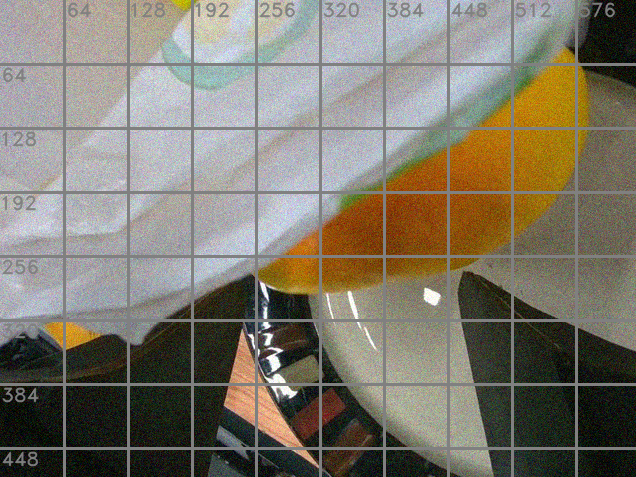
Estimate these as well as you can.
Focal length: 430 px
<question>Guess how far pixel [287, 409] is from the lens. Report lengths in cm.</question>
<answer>19.9 cm</answer>
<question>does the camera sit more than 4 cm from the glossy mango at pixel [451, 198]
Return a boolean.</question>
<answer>true</answer>
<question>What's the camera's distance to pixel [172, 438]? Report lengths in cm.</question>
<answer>9.6 cm</answer>
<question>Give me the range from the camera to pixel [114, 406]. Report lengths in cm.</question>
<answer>7.4 cm</answer>
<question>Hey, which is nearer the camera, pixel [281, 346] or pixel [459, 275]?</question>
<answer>pixel [459, 275]</answer>
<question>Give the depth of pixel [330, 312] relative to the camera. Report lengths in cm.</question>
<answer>19.3 cm</answer>
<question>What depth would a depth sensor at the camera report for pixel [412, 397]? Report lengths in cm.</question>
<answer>18.3 cm</answer>
